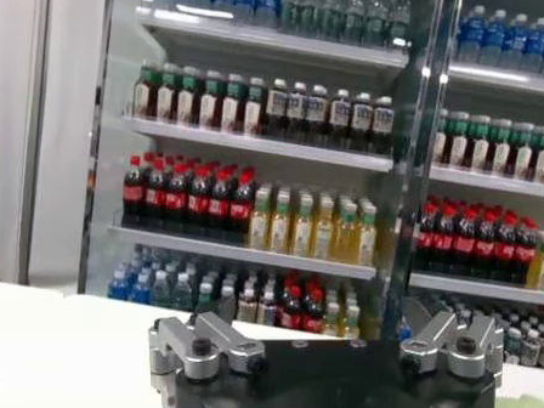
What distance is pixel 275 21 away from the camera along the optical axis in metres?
1.330

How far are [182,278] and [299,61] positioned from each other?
874 mm

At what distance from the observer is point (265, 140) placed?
1.289 meters

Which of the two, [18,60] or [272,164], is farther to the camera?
[18,60]

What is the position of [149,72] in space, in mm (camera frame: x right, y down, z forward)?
(-391, -424, 1317)

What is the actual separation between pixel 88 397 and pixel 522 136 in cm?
141.8

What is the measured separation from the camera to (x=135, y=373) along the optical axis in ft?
1.482

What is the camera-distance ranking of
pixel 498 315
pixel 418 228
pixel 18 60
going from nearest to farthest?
pixel 418 228, pixel 498 315, pixel 18 60

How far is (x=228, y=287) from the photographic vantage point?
4.472ft

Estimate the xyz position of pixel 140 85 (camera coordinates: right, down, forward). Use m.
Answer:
(-0.421, -0.380, 1.316)

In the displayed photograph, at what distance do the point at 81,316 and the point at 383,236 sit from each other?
0.958m

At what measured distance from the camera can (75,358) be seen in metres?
0.463

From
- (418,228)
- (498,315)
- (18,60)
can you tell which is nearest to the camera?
(418,228)

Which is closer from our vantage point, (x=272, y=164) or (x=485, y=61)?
(x=485, y=61)

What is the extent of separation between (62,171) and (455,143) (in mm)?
1733

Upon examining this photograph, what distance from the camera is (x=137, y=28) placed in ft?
4.457

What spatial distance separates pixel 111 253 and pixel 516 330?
1.436 meters

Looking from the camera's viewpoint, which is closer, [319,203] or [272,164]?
[319,203]

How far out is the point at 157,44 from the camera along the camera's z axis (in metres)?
1.513

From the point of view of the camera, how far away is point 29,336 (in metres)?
0.494

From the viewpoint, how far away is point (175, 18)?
51.71 inches

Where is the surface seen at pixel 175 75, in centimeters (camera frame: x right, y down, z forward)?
(-31.2, -41.6, 132.5)

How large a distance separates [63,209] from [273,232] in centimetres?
119.7
